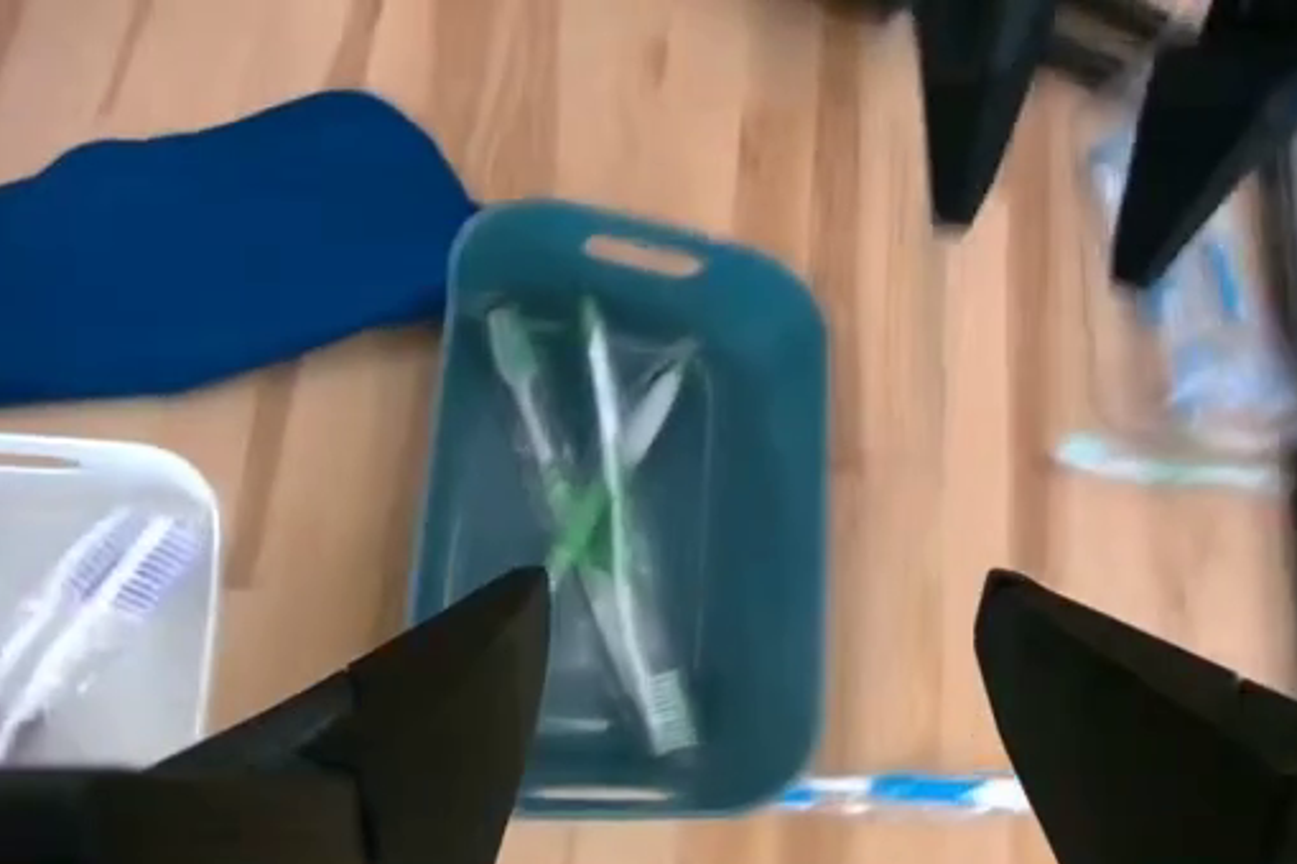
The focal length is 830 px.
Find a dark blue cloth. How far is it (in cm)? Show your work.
Position in the image: (179, 243)
Edges: (162, 135), (223, 377)
Size in the image = √((223 − 162)² + (377 − 135)²) = 250 px
Real size ≈ 9.6 cm
Distance from the camera = focal length × real size ÷ size in the image = 830 × 9.6 ÷ 250 = 31.9 cm
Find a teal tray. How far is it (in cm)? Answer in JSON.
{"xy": [765, 511], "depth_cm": 34.0}
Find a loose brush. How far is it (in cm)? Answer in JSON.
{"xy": [893, 793], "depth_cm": 37.8}
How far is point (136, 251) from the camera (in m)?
0.297
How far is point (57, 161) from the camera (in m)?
0.296
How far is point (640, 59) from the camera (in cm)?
40.8
